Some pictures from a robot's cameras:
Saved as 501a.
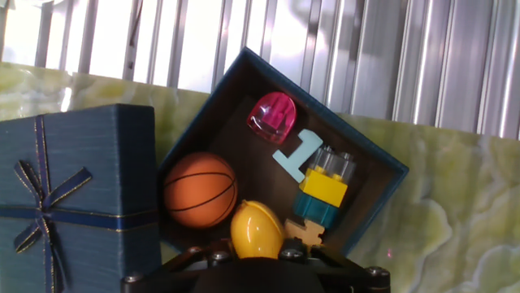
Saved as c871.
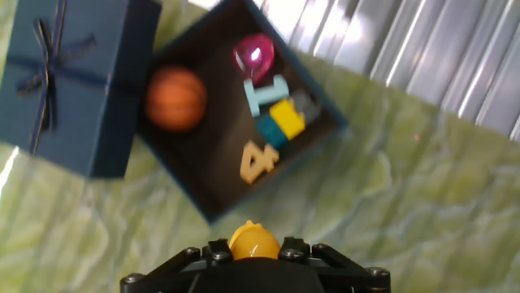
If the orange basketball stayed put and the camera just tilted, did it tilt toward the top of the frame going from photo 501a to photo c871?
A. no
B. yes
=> A.
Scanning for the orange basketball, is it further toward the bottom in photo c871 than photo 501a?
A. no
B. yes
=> A.
